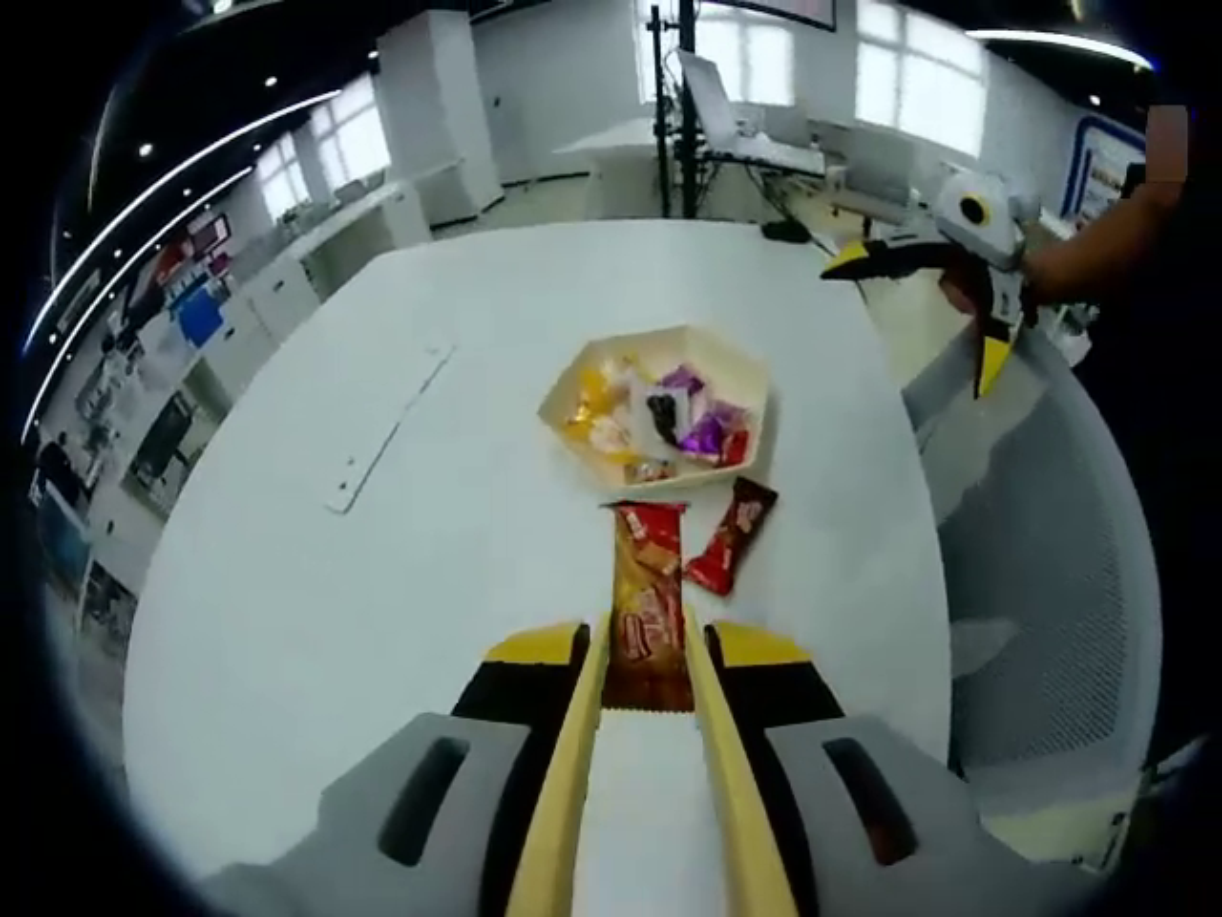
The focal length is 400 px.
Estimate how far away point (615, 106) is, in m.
3.13
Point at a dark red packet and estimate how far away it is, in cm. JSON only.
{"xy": [730, 535], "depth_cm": 29.2}
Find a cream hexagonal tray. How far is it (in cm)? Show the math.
Location: (568, 398)
Endpoints: (546, 425), (765, 394)
Size in pixels = sqrt((765 - 546)**2 + (425 - 394)**2) = 221 px
True size ~ 21.1 cm
Depth = focal length * true size / size in pixels = 400 * 21.1 / 221 = 38.2 cm
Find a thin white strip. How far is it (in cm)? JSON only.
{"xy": [382, 430], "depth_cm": 42.0}
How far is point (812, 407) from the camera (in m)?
0.39
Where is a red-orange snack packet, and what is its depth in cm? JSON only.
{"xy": [650, 600], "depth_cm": 13.8}
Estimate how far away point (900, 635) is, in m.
0.24
